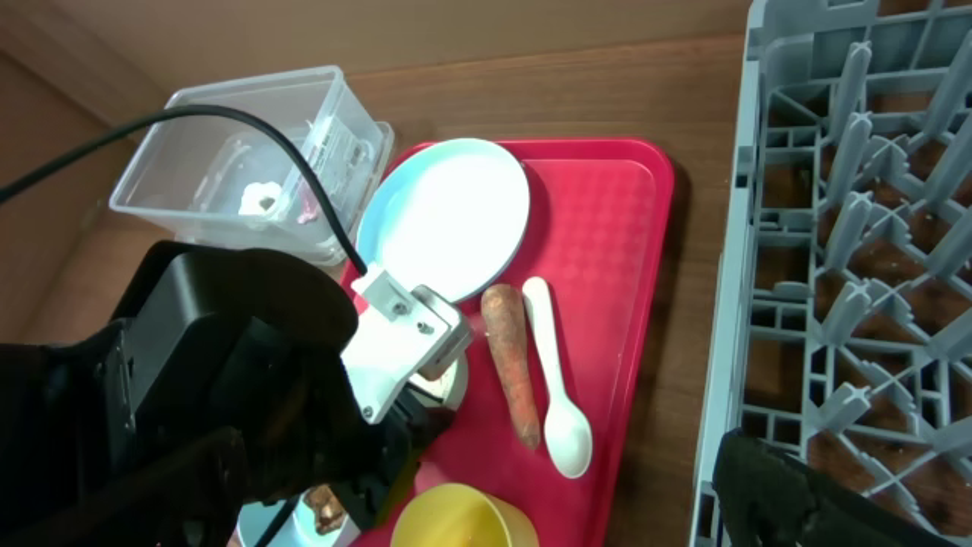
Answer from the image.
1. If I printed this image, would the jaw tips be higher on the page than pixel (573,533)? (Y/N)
Y
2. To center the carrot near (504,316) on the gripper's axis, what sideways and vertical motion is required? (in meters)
Right 0.017 m / down 0.119 m
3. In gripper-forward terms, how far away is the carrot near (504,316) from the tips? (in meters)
0.263 m
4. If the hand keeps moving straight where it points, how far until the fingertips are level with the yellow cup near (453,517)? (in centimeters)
14.7 cm
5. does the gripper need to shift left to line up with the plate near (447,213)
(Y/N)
Y
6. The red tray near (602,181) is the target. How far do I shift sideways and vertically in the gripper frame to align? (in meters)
Right 0.104 m / down 0.036 m
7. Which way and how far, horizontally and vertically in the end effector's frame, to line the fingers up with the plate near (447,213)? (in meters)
Left 0.036 m / down 0.079 m
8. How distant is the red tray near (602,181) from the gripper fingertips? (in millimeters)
374 mm
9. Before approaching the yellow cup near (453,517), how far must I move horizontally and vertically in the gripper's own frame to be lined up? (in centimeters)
Left 1.8 cm / down 19.9 cm
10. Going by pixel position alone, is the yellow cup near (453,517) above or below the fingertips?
Below
